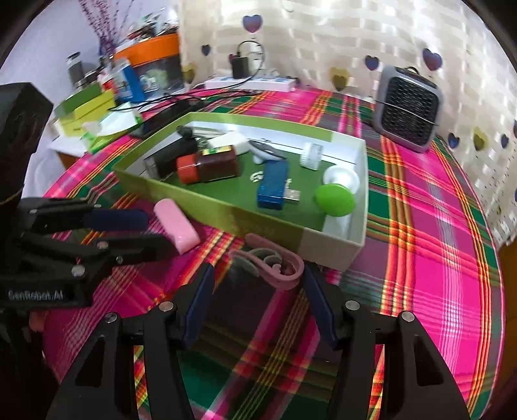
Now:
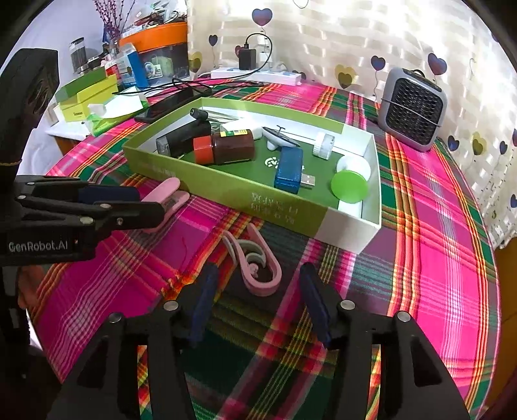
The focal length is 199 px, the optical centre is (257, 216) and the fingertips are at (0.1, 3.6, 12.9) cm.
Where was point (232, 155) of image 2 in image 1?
[217, 172]
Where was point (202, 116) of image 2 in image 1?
[187, 133]
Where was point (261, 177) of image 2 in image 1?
[245, 195]
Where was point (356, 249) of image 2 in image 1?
[341, 267]
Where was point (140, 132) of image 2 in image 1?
[133, 150]
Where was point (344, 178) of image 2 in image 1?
[329, 192]
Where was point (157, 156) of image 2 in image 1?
[143, 178]
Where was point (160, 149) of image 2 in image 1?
[148, 169]
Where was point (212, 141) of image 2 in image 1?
[195, 160]
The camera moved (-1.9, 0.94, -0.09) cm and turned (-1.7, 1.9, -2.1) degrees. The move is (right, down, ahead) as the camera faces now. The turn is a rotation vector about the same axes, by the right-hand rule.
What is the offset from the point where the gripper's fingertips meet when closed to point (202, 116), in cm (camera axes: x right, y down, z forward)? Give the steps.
Match in image 1: (187, 133)
Lens distortion: noticeable, but triangulation still works here
Corrected for the turn = (187, 133) rotated by (1.7, -1.9, 2.1) degrees = (182, 122)
Shift in x = 182 − 202 = -20 px
Pixels from centre = 182 − 257 = -75 px
Depth = (focal length × move right − pixels from centre × move ahead) / shift = (199 × (-1.9) − (-75) × (-0.09)) / (-20) = (-378.1 − 6.75) / (-20) = -384.85 / (-20) = 19.2 cm
Right of the camera ≈ -6.0 cm
Down from the camera ≈ -10.9 cm
From the fingertips = (right, down, depth) − fingertips = (-6.0, -10.9, 19.2) − (0.1, 3.6, 12.9) = (-6.1, -14.5, 6.3) cm
Between the fingers? no
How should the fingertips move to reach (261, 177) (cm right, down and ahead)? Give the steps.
Match in image 1: (245, 195)
Lens distortion: small
Corrected for the turn = (245, 195) rotated by (1.7, -1.9, 2.1) degrees = (239, 188)
Shift in x = 239 − 261 = -22 px
Pixels from centre = 239 − 257 = -18 px
Depth = (focal length × move right − pixels from centre × move ahead) / shift = (199 × (-1.9) − (-18) × (-0.09)) / (-22) = (-378.1 − 1.62) / (-22) = -379.72 / (-22) = 17.3 cm
Right of the camera = (x − centre x) × depth / focal length = (261 − 257) × 17.3 / 199 = 0.3 cm
Down from the camera = (y − centre y) × depth / focal length = (177 − 216) × 17.3 / 199 = -3.4 cm
From the fingertips = (right, down, depth) − fingertips = (0.3, -3.4, 17.3) − (0.1, 3.6, 12.9) = (0.2, -7.0, 4.4) cm
Between the fingers? no
